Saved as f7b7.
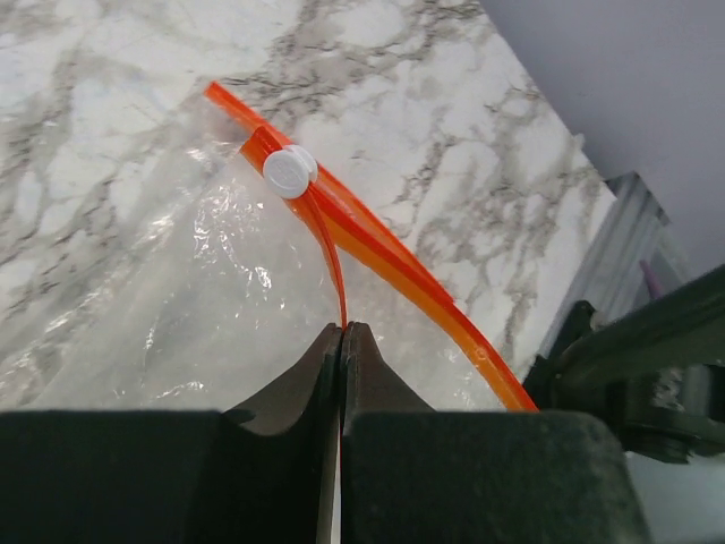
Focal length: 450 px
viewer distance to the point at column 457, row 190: 16.1 in
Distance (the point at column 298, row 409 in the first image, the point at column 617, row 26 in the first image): 20.9 in
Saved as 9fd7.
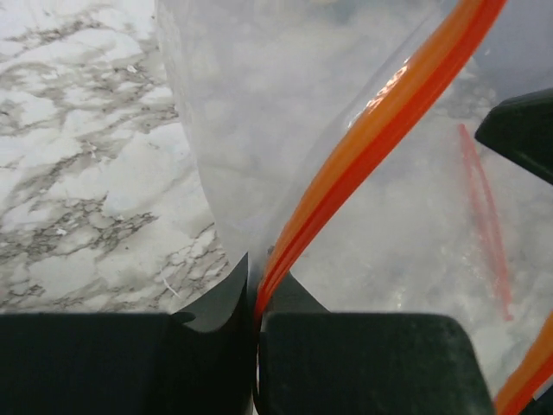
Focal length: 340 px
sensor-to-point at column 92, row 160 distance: 14.1 in
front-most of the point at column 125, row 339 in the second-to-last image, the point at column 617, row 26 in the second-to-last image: the point at column 125, row 339 in the second-to-last image
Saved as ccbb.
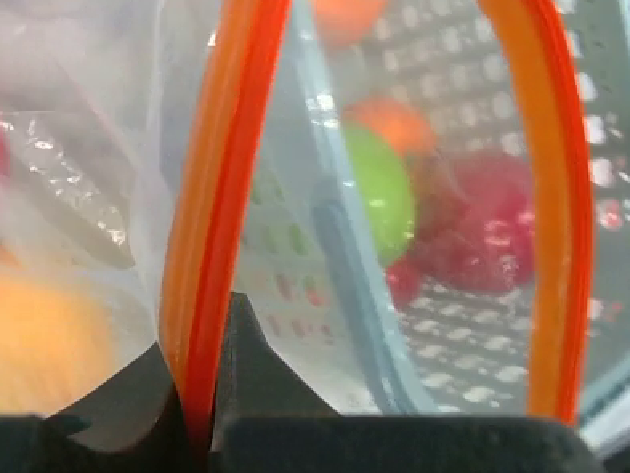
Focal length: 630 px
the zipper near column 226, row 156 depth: 3.3 in
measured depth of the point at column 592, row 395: 10.6 in
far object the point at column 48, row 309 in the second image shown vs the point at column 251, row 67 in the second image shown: the point at column 251, row 67 in the second image shown
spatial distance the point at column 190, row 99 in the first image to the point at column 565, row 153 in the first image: 15.8 in
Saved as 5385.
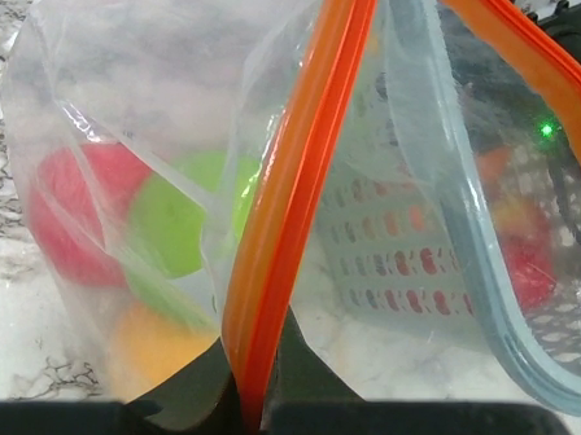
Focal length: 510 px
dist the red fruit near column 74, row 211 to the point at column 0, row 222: 1.5 in
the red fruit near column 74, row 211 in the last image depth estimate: 11.6 in
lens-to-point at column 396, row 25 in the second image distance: 20.8 in
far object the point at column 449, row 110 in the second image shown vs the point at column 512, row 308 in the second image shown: the point at column 449, row 110 in the second image shown
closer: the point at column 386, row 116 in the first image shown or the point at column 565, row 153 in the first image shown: the point at column 386, row 116 in the first image shown
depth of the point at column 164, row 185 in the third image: 12.7 in
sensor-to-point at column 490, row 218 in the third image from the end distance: 18.4 in
